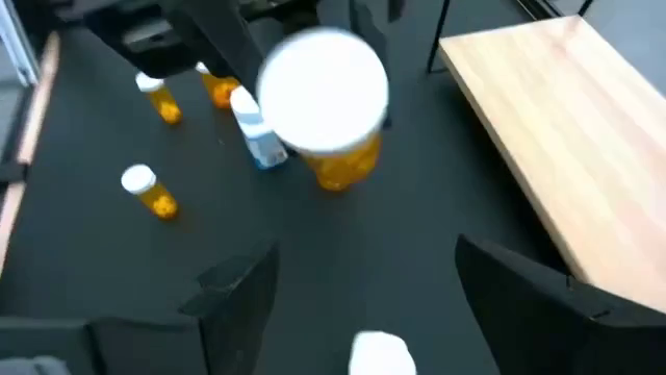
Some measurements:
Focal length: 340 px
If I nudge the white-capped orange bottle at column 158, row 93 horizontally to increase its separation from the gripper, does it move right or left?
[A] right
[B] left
[B] left
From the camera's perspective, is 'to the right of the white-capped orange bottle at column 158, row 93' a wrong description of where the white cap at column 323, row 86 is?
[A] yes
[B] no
[B] no
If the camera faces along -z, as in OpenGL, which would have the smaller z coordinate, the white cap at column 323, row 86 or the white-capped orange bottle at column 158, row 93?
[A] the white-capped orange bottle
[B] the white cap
[A] the white-capped orange bottle
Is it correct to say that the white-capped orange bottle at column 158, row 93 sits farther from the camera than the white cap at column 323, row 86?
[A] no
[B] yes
[B] yes
